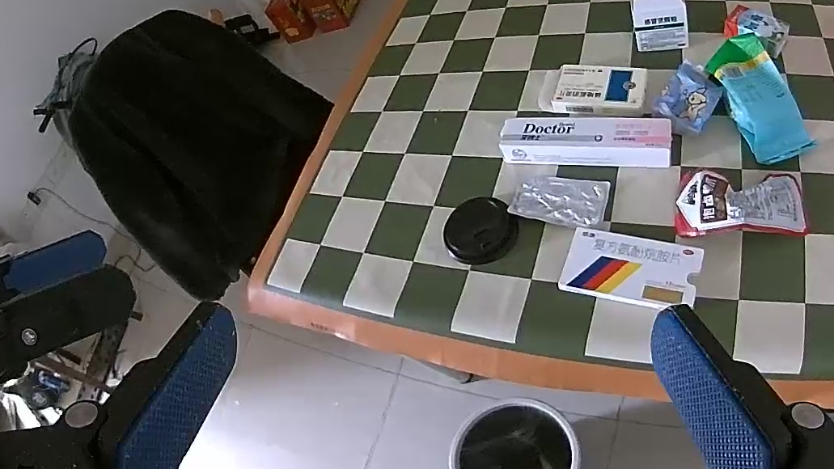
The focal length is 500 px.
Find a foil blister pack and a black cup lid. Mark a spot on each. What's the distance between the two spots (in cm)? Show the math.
Foil blister pack: pixel (560, 200), depth: about 48.1 cm
Black cup lid: pixel (480, 230), depth: about 48.0 cm
Offset across the image: about 8.5 cm
Depth offset = 48.1 - 48.0 = 0.1 cm
Distance = sqrt(offset across the image^2 + depth offset^2) = sqrt(8.5^2 + 0.1^2) = 8.5 cm
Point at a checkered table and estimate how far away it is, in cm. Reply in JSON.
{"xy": [415, 133], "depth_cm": 61.4}
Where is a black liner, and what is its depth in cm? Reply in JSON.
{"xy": [514, 457], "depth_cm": 82.6}
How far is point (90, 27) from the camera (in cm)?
193.7
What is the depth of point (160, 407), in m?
0.066
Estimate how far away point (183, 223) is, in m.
0.918
